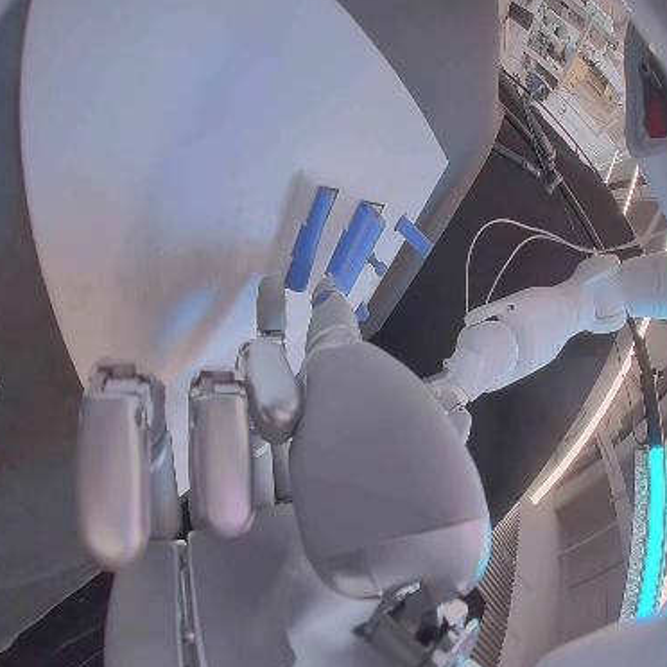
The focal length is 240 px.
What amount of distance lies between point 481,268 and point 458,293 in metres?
0.092

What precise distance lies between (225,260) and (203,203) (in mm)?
31

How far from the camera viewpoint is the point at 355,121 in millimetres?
118

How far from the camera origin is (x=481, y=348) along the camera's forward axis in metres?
0.334

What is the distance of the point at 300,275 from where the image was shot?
0.463 ft

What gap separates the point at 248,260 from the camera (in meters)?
0.122

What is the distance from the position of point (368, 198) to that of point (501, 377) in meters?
0.300

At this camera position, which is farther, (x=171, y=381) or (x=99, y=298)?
(x=171, y=381)

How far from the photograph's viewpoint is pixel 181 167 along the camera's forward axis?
6.6cm

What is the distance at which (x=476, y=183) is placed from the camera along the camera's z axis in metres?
0.592

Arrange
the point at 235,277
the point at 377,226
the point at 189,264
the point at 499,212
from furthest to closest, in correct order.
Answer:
the point at 499,212 > the point at 377,226 > the point at 235,277 > the point at 189,264

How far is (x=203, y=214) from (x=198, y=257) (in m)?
0.017

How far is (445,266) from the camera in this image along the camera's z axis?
26.34 inches

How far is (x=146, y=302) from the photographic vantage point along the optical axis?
8.2 cm

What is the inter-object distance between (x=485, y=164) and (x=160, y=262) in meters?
0.800

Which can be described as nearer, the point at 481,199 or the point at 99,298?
the point at 99,298

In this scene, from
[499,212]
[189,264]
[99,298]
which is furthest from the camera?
[499,212]

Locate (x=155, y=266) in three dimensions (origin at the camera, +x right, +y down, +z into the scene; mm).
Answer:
(-69, -23, 78)

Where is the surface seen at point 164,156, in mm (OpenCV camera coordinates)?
(-52, -47, 58)

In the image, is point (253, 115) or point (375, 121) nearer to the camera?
point (253, 115)

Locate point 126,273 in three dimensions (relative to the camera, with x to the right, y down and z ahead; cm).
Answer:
(-7.5, -1.9, 6.8)

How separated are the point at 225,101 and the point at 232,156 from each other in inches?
0.73

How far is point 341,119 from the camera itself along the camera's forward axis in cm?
11.0
